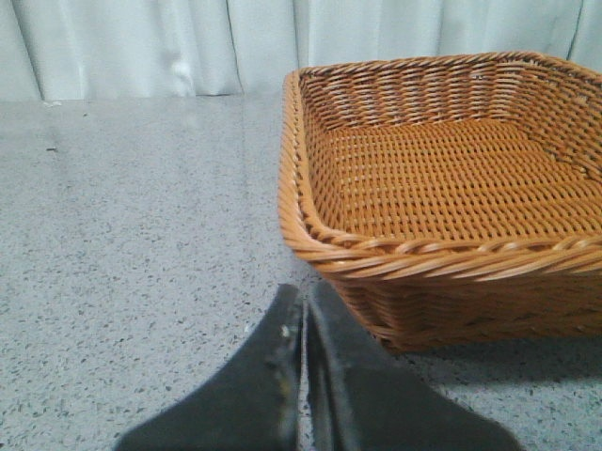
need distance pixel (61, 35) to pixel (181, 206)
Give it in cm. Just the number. 42.2
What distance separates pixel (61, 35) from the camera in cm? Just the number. 61.8
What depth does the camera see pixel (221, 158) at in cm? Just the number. 42.8
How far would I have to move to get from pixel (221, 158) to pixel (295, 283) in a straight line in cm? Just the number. 20.8
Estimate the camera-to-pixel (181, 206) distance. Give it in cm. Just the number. 34.3
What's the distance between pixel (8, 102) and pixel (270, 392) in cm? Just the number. 72.0
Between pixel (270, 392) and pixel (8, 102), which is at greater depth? pixel (8, 102)
